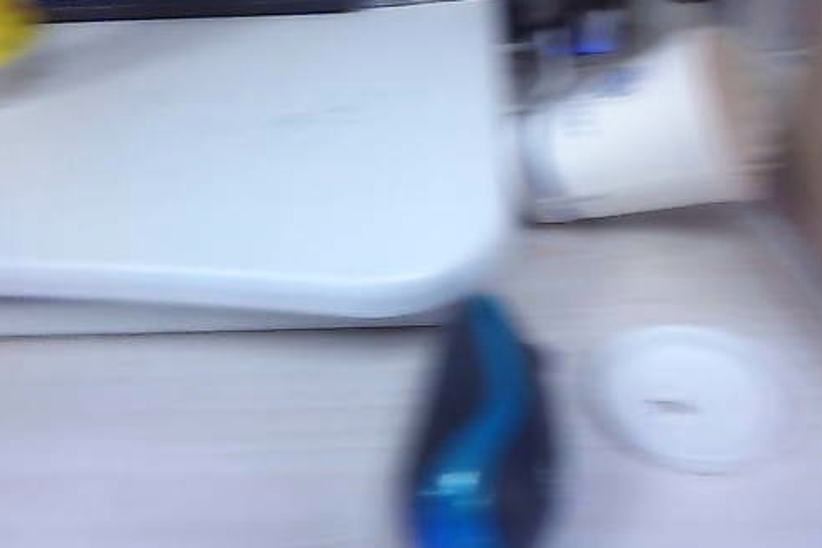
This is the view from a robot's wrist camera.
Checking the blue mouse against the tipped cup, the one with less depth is the blue mouse.
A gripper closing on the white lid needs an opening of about 6.7 cm.
